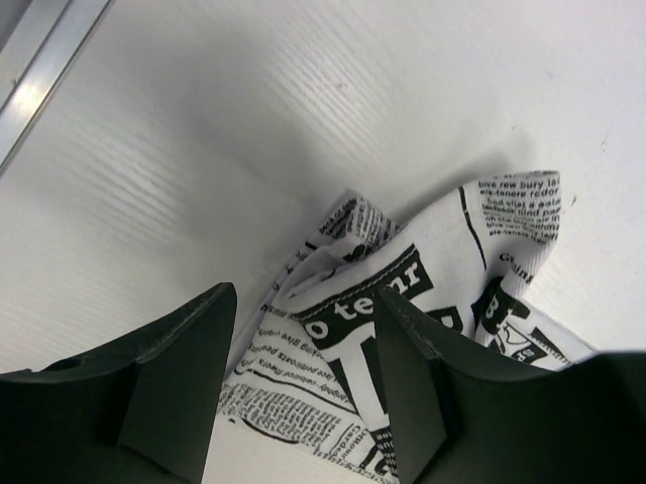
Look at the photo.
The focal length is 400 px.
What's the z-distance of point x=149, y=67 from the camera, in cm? 13.5 cm
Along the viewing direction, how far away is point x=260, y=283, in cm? 17.5 cm
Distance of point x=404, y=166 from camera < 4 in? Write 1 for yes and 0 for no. 0
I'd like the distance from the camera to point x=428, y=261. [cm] 17.6 cm
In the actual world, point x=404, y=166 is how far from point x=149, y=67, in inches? 4.0 in
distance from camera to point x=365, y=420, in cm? 22.0 cm
